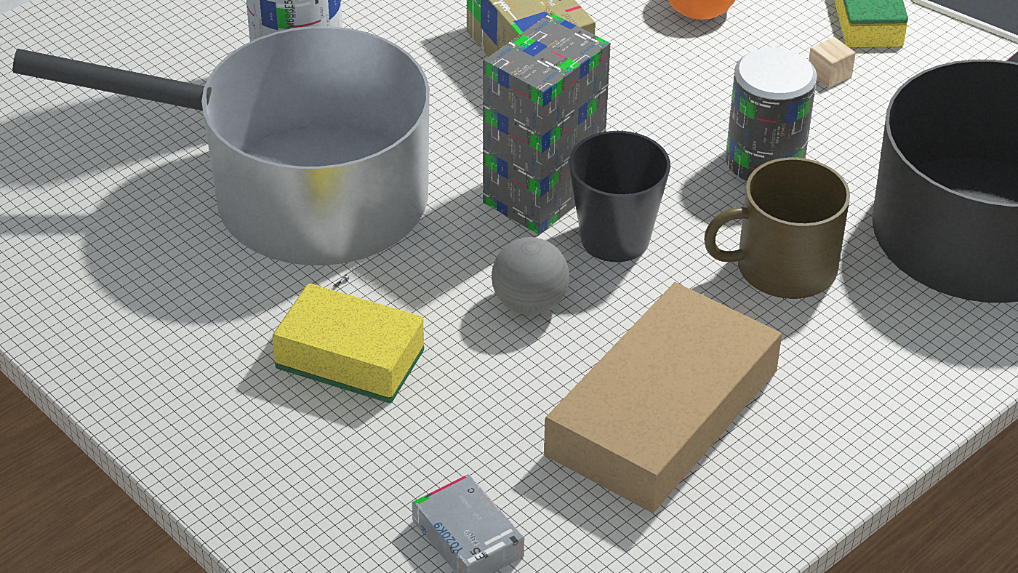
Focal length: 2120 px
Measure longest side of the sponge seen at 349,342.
Around 0.12m, longest side.
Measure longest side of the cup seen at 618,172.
Around 0.12m, longest side.
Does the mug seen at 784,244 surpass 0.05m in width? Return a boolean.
True
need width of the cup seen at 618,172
The cup seen at 618,172: about 0.08m.
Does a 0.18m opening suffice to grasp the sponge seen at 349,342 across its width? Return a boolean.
True
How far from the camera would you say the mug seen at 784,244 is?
It's roughly 1.81m from the lens.
